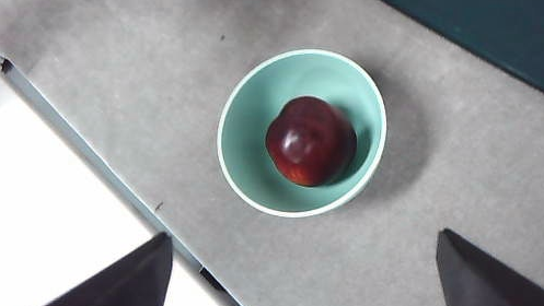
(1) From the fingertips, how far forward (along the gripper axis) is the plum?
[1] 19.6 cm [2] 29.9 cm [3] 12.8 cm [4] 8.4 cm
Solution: 1
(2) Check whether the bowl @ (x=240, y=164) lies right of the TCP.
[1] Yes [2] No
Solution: 2
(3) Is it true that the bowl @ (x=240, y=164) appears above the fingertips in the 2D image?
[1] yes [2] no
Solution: 1
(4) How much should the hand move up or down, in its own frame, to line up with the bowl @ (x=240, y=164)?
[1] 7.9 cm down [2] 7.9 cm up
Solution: 1
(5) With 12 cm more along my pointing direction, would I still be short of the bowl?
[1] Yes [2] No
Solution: 1
